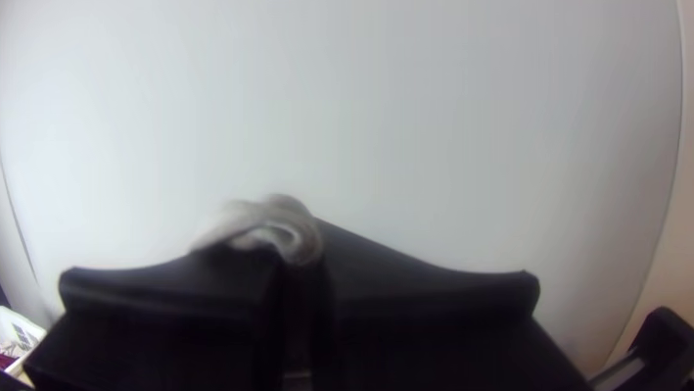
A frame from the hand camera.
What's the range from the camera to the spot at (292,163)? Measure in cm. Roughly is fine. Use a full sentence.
The spot at (292,163) is at a depth of 53 cm.

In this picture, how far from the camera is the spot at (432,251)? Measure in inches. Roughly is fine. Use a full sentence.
The distance between the lens and the spot at (432,251) is 22 in.

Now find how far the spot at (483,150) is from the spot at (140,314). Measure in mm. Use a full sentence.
Measured point to point, the spot at (140,314) and the spot at (483,150) are 527 mm apart.

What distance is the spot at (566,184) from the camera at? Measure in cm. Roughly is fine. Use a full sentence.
The spot at (566,184) lies at roughly 51 cm from the camera.

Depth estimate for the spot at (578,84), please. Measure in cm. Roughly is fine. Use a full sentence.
Relative to the camera, the spot at (578,84) sits at a depth of 45 cm.

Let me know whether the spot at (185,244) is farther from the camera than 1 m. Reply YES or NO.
NO.

